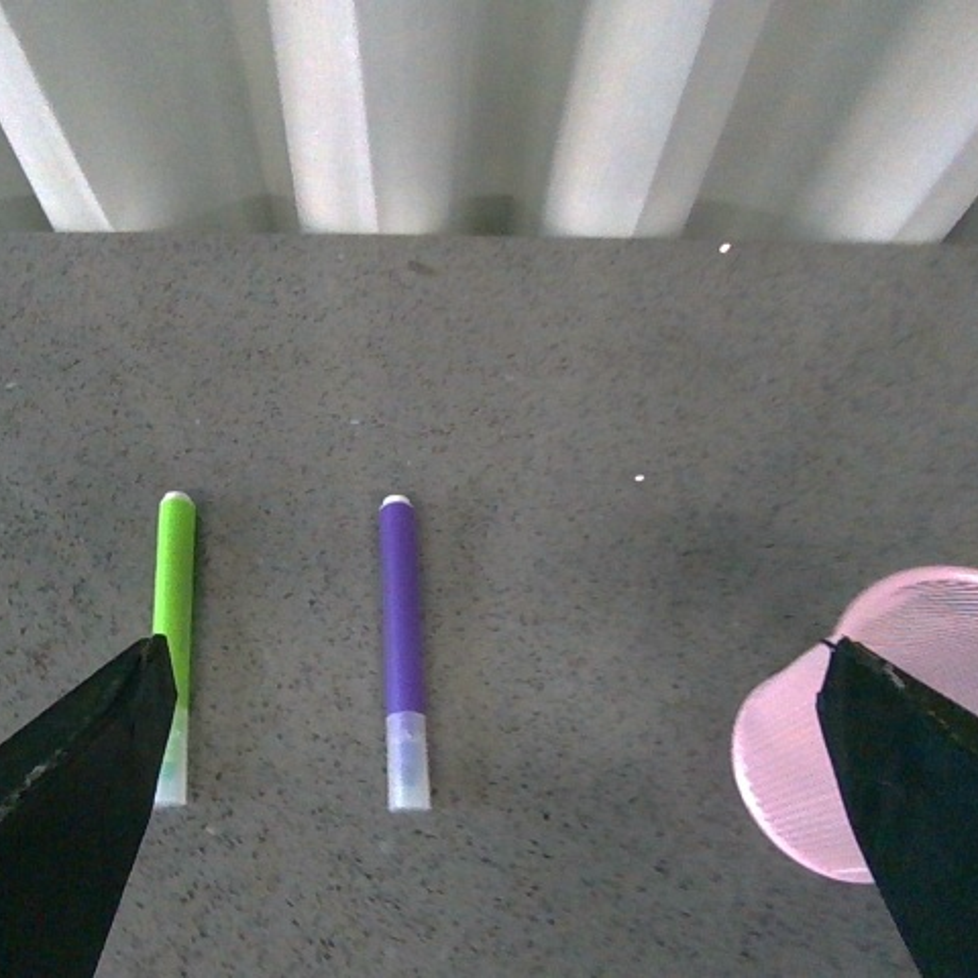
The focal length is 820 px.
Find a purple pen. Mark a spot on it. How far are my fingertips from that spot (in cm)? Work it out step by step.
Where the fingertips would meet: pixel (487, 672), depth ≈ 10.2 cm
Purple pen: pixel (404, 683), depth ≈ 32.1 cm
Ahead = object depth − fingertip depth = 32.1 − 10.2 = 21.9 cm
Right of the fingertips ≈ -1.3 cm
Down from the fingertips ≈ 5.1 cm
Total distance = √(ahead² + right² + down²) = √(21.9² + (-1.3)² + 5.1²) = 22.5 cm
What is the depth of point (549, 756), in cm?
31.7
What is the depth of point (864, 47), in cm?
41.0
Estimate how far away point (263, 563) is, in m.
0.358
